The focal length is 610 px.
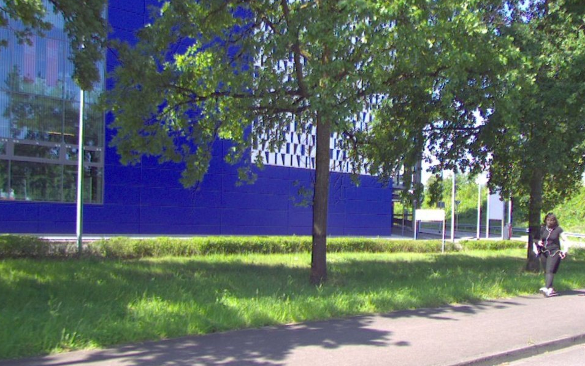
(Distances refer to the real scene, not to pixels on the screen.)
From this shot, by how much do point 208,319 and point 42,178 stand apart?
44.0 metres

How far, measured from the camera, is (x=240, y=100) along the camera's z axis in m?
15.6

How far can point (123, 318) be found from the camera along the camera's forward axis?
7.53 m

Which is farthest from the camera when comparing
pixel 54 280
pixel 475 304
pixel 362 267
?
pixel 362 267

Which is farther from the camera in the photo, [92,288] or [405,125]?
[405,125]

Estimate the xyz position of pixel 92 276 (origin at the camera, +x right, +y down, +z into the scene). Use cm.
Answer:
(-457, 205, 1359)

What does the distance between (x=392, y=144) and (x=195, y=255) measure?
7.29m

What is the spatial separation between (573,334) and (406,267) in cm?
1115

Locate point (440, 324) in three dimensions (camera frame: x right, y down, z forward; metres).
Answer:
(2.02, 1.87, 8.34)

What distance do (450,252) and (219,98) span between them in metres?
14.7

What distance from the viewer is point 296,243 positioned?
22.9 meters

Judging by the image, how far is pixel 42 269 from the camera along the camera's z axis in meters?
13.9

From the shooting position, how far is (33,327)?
6548 mm

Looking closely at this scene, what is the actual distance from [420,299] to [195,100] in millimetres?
8773

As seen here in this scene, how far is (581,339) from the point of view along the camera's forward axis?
8.28m

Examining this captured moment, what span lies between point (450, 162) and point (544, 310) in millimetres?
13738

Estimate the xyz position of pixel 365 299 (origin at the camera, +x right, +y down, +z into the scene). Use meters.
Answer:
(1.15, 1.77, 9.58)

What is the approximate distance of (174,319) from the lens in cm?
732

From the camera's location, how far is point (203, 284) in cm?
1242

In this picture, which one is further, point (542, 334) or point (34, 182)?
point (34, 182)

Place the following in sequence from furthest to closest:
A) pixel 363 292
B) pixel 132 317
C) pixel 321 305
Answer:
pixel 363 292 > pixel 321 305 > pixel 132 317

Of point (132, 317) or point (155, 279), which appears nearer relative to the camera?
point (132, 317)

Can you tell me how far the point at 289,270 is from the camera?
16849mm
